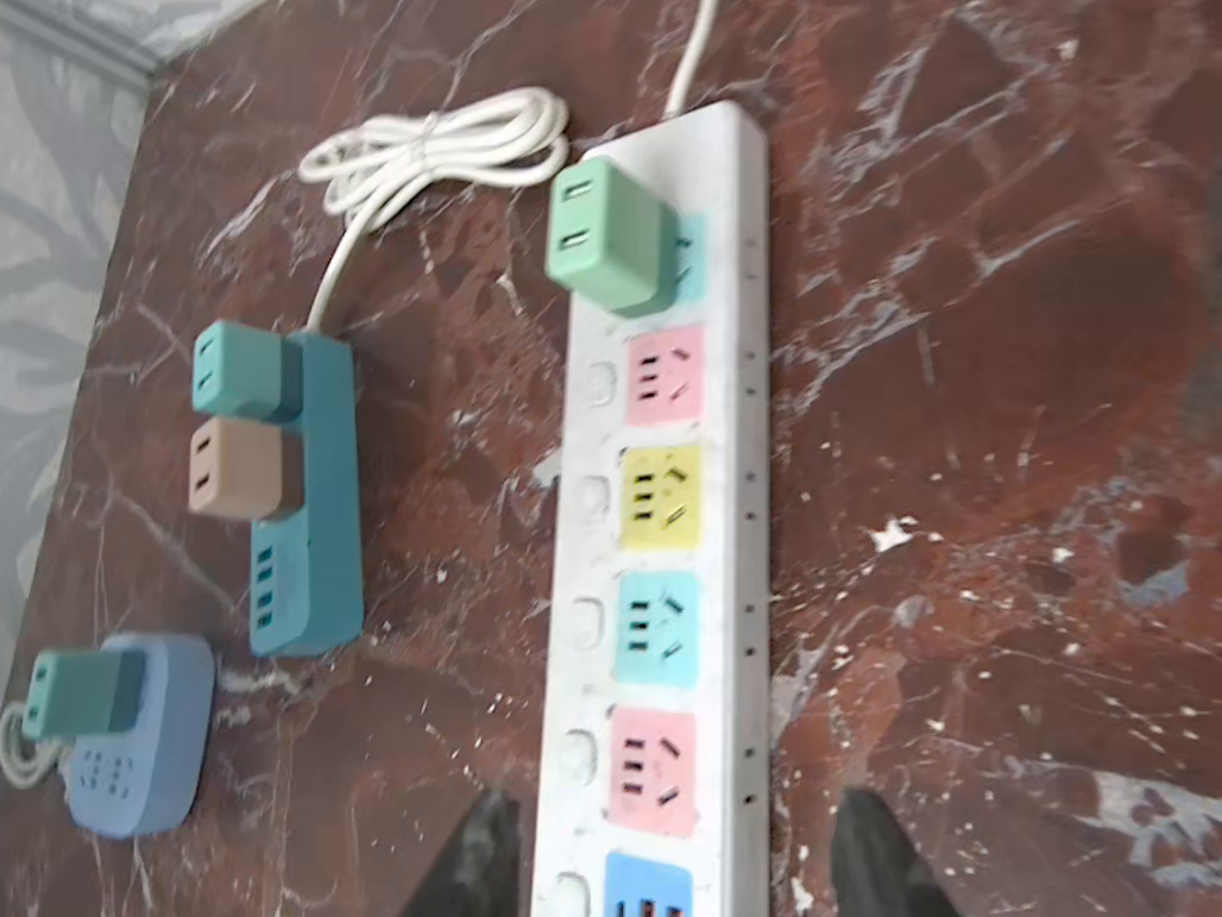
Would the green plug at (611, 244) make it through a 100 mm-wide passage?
yes
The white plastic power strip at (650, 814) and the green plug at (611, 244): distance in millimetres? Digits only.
175
